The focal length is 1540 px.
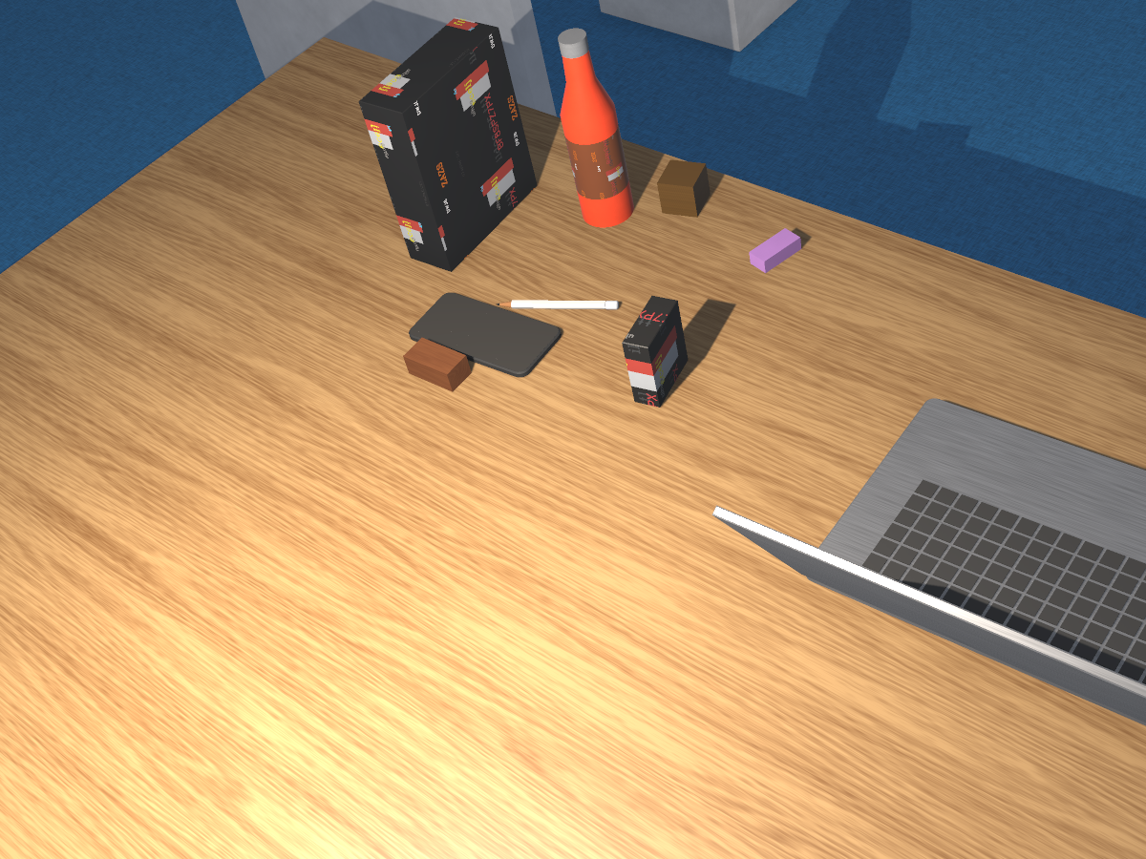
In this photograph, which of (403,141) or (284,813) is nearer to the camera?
(284,813)

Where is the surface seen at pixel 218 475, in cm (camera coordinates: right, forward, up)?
(-36.3, 158.0, -4.7)

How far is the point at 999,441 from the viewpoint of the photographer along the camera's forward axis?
1.409 meters

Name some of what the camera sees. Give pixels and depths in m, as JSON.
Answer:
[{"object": "laptop", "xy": [997, 551], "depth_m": 1.324}, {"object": "block", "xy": [774, 250], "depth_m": 1.641}]

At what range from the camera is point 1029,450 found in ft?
4.575

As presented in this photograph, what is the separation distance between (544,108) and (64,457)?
1.332 m

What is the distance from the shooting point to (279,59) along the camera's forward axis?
318.3 cm

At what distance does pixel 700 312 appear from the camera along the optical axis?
1.619m

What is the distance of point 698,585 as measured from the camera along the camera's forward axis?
137.2cm

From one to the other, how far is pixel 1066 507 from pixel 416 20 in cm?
178.1

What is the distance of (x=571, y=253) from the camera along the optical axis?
5.659 feet

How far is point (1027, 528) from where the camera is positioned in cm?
133.4

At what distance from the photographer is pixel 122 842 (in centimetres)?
129.5

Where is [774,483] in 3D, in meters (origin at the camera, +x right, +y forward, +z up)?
(0.188, 1.438, -0.050)

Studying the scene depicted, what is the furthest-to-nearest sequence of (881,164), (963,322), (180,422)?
(881,164)
(180,422)
(963,322)

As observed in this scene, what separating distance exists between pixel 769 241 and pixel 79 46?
2401 millimetres

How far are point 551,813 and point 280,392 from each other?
0.614 metres
